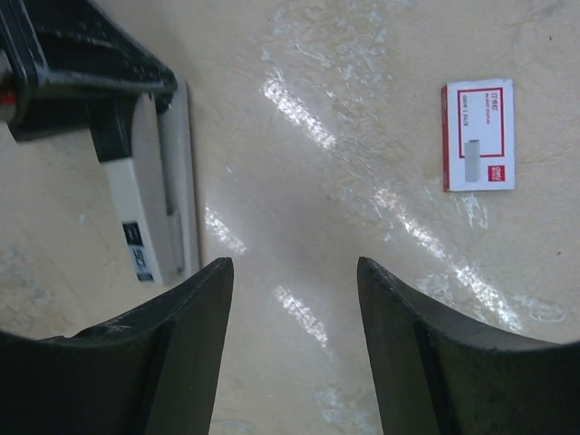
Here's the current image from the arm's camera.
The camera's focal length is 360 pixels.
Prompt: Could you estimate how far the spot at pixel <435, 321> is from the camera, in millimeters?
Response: Estimated at 81mm.

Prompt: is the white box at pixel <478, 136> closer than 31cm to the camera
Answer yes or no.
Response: yes

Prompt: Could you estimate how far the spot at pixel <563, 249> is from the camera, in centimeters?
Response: Around 22.2cm.

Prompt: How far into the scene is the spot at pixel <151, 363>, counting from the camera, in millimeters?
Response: 70mm from the camera.

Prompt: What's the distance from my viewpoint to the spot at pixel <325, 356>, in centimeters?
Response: Around 24.7cm.

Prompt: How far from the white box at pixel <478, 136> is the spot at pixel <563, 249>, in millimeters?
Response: About 90mm, straight-line.

